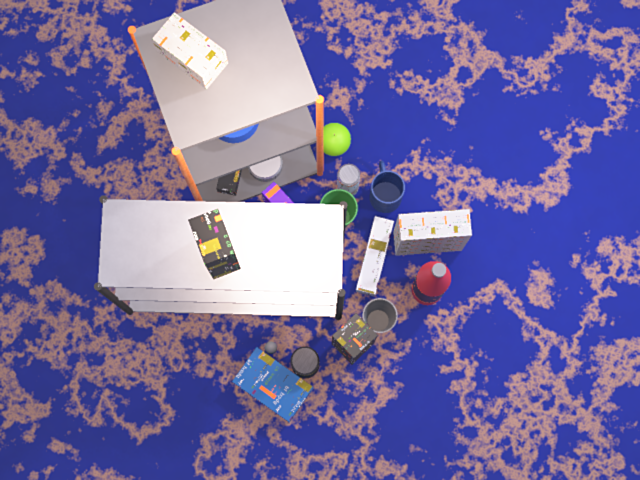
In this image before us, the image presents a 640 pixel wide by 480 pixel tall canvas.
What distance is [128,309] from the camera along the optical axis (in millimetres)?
2786

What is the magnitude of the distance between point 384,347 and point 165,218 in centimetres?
67.2

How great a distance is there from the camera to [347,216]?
2.893 meters

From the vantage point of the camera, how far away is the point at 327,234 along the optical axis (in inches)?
97.04

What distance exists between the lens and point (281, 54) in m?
2.342

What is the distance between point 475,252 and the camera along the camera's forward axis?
113.40 inches

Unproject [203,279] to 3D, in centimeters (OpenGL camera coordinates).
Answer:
(-24.0, -8.1, -244.8)

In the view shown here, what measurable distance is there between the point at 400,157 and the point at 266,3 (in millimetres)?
693

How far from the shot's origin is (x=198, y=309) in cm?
284.6

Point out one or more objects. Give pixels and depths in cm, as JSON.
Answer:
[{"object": "box", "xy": [214, 244], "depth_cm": 226.8}]

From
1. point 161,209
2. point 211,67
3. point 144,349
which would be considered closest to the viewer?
point 211,67

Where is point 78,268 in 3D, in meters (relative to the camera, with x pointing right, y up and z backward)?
(-0.584, -0.069, -2.874)

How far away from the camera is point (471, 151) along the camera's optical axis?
292.7cm

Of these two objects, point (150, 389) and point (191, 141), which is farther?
point (150, 389)

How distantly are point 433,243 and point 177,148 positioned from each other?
724mm

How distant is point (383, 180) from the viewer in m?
2.889

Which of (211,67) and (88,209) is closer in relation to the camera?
(211,67)

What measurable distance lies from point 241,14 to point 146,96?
66.3 centimetres
